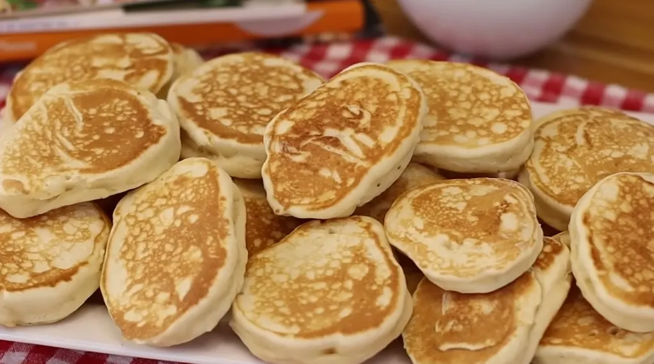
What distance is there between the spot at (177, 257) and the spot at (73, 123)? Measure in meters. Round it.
~0.09 m

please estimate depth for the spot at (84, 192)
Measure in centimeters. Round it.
~50 cm

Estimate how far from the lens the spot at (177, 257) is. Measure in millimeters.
~481 mm

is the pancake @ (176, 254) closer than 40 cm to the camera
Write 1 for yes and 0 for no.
0

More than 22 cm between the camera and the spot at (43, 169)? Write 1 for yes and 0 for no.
1

